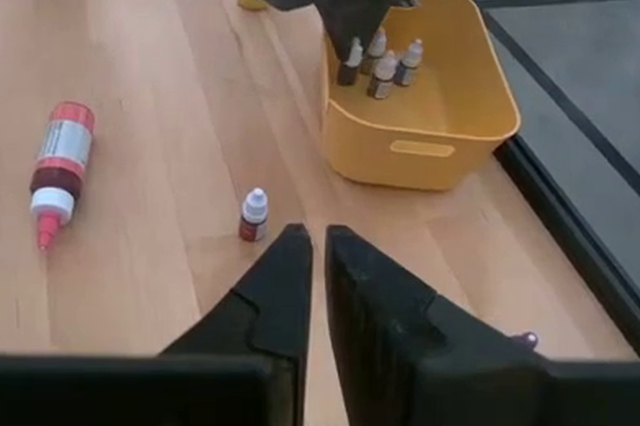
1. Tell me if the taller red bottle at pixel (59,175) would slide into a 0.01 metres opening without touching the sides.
no
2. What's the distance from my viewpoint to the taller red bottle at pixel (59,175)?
0.368 metres
